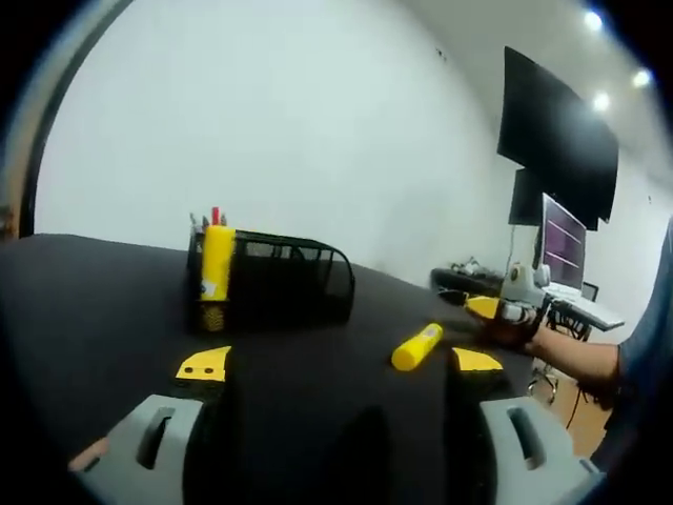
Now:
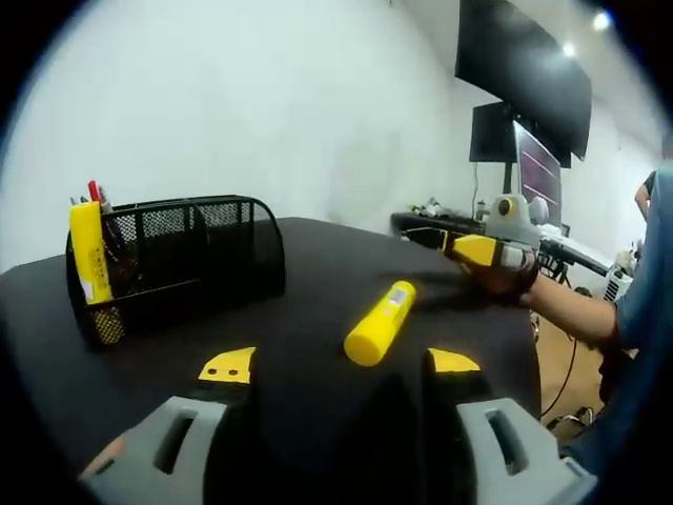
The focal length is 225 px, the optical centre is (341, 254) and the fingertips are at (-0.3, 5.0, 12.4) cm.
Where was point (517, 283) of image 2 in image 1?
[521, 334]
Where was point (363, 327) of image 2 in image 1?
[407, 344]
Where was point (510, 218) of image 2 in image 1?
[518, 282]
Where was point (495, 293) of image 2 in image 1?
[504, 342]
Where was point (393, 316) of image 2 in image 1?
[426, 342]
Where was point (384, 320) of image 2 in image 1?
[420, 343]
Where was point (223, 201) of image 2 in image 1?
[310, 246]
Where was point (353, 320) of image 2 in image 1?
[399, 341]
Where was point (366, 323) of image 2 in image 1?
[409, 343]
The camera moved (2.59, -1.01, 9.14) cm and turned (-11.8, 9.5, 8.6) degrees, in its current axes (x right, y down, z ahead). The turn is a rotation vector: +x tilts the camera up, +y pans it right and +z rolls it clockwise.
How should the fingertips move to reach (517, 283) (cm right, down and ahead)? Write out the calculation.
In image 1: (521, 334)
Lens distortion: too large to triangulate
Depth ≈ 23.1 cm
Right of the camera ≈ 23.7 cm
Down from the camera ≈ 3.9 cm
Offset = (right, down, depth) - fingertips = (23.7, 3.9, 23.1) - (-0.3, 5.0, 12.4) = (24.0, -1.1, 10.7) cm
Between the fingers? no
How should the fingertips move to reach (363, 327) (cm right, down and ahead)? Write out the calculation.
In image 1: (407, 344)
Lens distortion: too large to triangulate
Depth ≈ 14.9 cm
Right of the camera ≈ 1.5 cm
Down from the camera ≈ 5.1 cm
Offset = (right, down, depth) - fingertips = (1.5, 5.1, 14.9) - (-0.3, 5.0, 12.4) = (1.8, 0.1, 2.5) cm
Between the fingers? no
